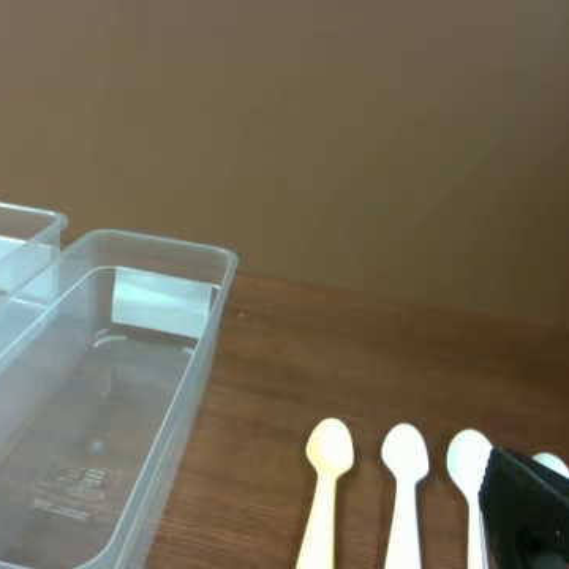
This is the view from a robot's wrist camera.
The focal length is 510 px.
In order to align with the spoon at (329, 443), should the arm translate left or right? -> right
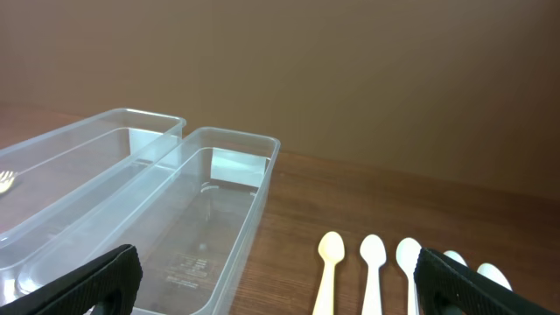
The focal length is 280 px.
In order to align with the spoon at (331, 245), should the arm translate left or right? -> right
